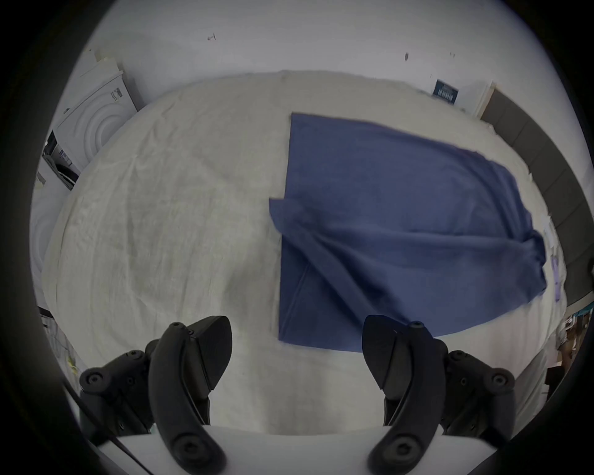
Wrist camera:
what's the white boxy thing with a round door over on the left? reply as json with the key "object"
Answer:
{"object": "washing machine"}
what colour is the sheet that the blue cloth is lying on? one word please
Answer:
white
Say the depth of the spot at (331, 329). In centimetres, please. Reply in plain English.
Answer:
Around 13.6 centimetres.
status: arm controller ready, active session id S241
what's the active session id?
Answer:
it's S241
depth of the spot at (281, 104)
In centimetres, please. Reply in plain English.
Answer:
The spot at (281, 104) sits about 30.9 centimetres away.
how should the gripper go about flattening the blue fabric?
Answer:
pinch a loose edge or corner and gently pull it outward until the folds smooth out.
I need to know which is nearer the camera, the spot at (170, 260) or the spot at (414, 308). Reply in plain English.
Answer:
The spot at (414, 308), I think.
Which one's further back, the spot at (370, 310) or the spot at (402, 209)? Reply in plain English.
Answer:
The spot at (402, 209).
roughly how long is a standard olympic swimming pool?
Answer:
about 50 metres
